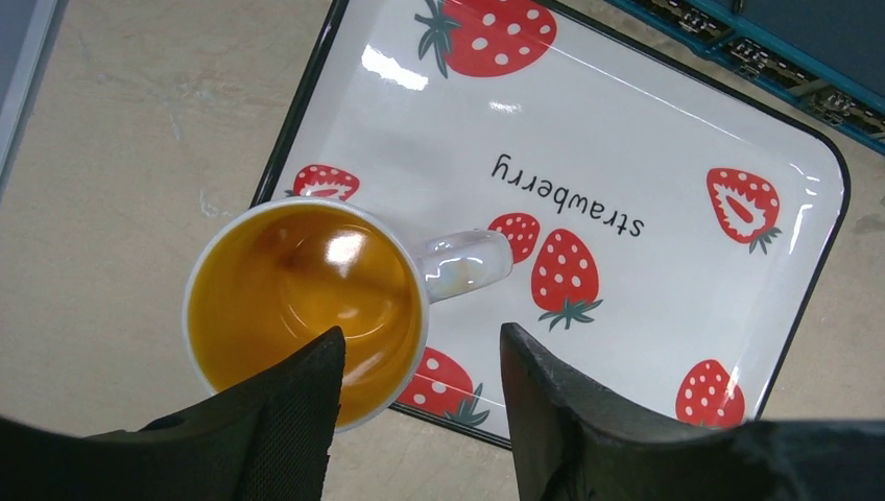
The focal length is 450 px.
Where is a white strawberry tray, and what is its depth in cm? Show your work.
Location: (486, 115)
Edges: (284, 128), (793, 332)
Span in the image = √((793 - 284)² + (332 - 128)²) = 548 px
True span ≈ 35.1 cm
Depth = focal length · true span / span in the image = 450 · 35.1 / 548 = 28.8 cm
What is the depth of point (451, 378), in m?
0.288
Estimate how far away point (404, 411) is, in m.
0.279
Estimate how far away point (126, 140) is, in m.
0.263
